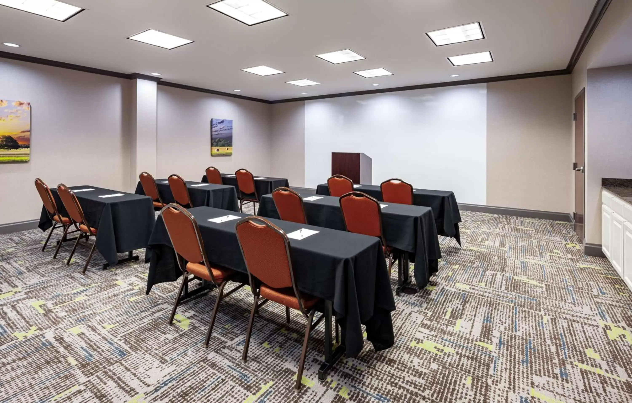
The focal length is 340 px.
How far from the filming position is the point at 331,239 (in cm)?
225

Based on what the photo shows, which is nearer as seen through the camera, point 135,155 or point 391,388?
point 391,388

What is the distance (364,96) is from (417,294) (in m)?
6.55

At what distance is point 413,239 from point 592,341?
1.41m

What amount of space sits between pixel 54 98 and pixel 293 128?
578 cm

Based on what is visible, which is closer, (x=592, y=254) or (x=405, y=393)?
(x=405, y=393)

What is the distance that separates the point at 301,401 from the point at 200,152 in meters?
7.76

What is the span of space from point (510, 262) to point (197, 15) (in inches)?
182

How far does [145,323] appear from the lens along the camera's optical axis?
2.65 metres

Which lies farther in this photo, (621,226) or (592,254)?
(592,254)

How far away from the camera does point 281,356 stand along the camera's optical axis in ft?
7.31

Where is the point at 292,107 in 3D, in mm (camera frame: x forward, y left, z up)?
(10164, 701, 2800)

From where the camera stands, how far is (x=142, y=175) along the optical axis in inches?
232

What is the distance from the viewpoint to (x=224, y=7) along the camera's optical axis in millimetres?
3631

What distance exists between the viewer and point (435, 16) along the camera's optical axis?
3805 millimetres

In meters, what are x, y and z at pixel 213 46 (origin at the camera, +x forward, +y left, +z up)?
(4.98, 1.50, 2.26)

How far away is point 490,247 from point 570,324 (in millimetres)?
2162

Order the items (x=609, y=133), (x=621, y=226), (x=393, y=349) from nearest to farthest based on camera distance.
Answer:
(x=393, y=349), (x=621, y=226), (x=609, y=133)

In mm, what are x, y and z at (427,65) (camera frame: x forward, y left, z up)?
(5957, -1947, 2385)

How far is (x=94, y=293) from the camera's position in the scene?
320 centimetres

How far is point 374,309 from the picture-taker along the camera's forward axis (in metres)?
2.14

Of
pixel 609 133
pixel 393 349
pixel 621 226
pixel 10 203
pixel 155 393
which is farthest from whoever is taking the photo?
pixel 10 203

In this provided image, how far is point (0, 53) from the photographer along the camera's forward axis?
5.25m
